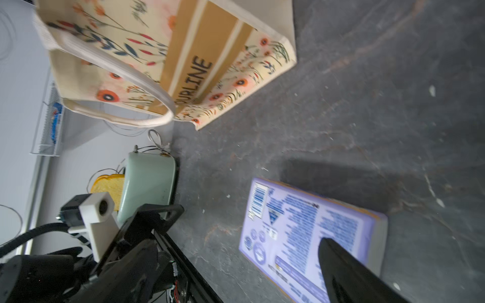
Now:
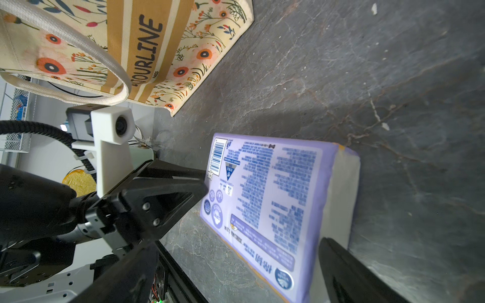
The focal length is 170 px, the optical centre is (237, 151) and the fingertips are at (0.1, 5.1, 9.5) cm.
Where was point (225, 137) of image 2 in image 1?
[266, 184]
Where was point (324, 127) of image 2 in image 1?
[374, 186]
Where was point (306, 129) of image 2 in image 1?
[354, 183]
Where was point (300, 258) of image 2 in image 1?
out of view
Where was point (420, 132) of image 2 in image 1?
[476, 217]
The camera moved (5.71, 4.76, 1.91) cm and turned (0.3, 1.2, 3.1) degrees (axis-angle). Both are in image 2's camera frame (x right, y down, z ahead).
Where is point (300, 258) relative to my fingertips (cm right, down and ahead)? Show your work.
In image 1: out of view, so can't triangulate
Estimated depth: about 10.0 cm
Right of the camera: about 3.7 cm
Down from the camera: about 5.9 cm
From the fingertips = (right, down, depth) - fingertips = (3.7, 5.9, 10.0) - (0.1, 5.1, 9.5) = (3.6, 0.8, 0.5) cm
Between the fingers? maybe
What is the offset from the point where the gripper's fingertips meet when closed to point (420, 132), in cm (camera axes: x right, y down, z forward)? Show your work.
In image 1: (476, 217)
Lens distortion: small, but non-square pixels can throw off triangulation
Estimated depth: about 10.8 cm
Right of the camera = (x - centre x) * depth / focal length = (420 - 237) * 10.8 / 170 = 11.6 cm
Down from the camera = (y - centre y) * depth / focal length = (132 - 151) * 10.8 / 170 = -1.2 cm
From the fingertips = (right, down, depth) - fingertips = (11.6, -1.2, 10.8) - (0.1, 5.1, 9.5) = (11.5, -6.3, 1.3) cm
Between the fingers? no
